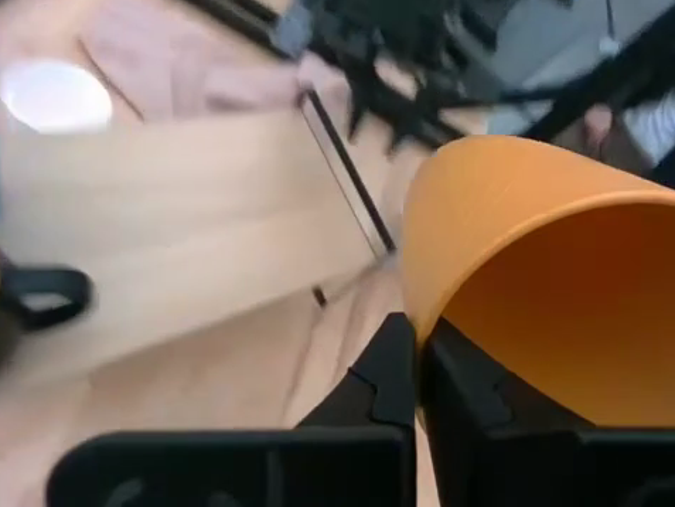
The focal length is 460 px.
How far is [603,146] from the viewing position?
1.598m

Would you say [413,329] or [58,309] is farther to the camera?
[58,309]

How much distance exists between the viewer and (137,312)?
357 mm

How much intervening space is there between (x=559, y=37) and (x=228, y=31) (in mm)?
805

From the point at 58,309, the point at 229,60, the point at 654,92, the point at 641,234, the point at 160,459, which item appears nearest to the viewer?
the point at 160,459

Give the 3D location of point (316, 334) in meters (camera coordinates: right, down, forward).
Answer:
(-0.025, 0.101, 0.573)

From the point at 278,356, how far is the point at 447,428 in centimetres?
48.4

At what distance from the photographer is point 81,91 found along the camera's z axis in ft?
1.856

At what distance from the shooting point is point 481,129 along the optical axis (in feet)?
2.919

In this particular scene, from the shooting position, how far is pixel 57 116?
542 millimetres

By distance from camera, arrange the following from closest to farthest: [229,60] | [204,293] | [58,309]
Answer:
[58,309] < [204,293] < [229,60]

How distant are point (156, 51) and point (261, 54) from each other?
0.509 feet

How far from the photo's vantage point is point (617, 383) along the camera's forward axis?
0.407ft

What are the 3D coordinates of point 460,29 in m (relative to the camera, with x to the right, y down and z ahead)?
(0.243, -0.442, 0.886)

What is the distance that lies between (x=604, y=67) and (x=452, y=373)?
69.4 cm

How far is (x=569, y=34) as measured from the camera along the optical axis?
1.092 meters

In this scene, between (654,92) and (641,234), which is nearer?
(641,234)

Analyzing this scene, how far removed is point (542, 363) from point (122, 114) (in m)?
0.585

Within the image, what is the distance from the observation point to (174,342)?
0.500 meters

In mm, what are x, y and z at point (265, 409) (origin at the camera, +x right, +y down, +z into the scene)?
(-79, 173, 510)

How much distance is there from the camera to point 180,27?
665 mm

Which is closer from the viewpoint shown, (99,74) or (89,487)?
(89,487)
